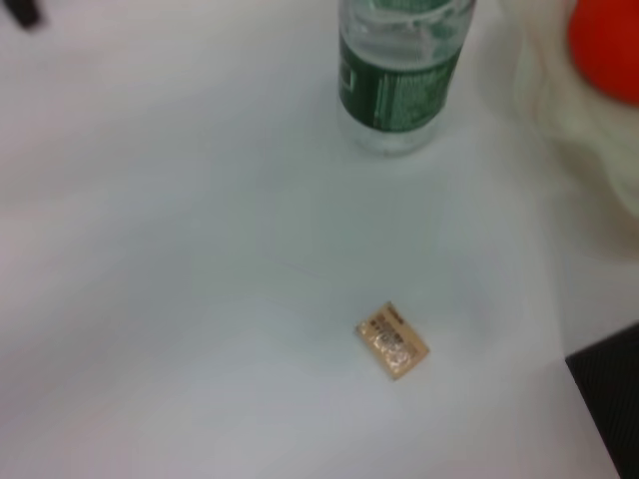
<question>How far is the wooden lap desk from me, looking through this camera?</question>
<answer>I can't see the wooden lap desk here.</answer>
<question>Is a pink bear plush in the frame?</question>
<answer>nope</answer>
